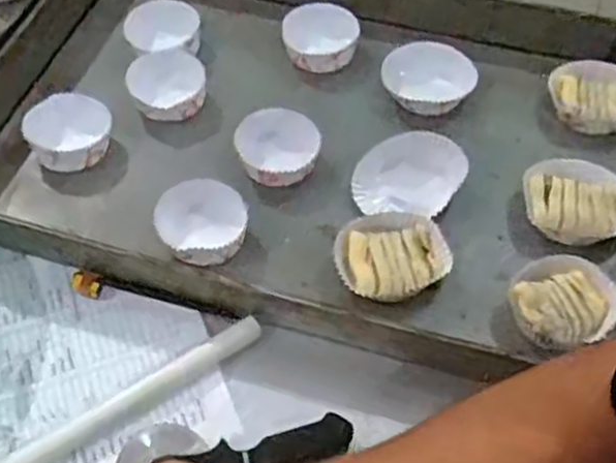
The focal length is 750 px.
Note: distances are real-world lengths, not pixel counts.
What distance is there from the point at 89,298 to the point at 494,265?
13.49 inches

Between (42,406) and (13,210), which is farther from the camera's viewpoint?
(13,210)

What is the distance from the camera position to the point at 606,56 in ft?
2.472

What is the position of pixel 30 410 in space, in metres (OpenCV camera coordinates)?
(-0.207, 0.134, 0.562)

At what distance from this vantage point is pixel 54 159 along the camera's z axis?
679mm

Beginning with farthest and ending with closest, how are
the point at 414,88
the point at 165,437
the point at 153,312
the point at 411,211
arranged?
the point at 414,88, the point at 411,211, the point at 153,312, the point at 165,437

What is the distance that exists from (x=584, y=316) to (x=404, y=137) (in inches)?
8.68

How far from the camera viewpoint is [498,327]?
0.605m

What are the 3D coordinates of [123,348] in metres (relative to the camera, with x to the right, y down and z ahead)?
(-0.145, 0.092, 0.591)

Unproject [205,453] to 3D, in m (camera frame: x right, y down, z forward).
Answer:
(-0.074, 0.159, 0.540)

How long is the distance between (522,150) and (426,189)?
11.8cm

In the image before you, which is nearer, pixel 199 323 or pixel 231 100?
pixel 199 323

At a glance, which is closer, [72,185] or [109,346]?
[109,346]

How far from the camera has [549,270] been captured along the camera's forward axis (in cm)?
61.7

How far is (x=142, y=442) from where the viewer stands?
551 millimetres

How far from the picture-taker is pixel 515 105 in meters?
0.747

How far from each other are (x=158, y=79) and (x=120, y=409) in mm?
344

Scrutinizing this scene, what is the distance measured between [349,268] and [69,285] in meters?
0.231

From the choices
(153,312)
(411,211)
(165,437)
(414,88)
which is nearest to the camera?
(165,437)

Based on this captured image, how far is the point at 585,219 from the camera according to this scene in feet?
2.103

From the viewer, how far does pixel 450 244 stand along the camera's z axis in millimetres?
645

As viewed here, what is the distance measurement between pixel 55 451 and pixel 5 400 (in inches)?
2.27

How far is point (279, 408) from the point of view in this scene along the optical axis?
1.854 feet
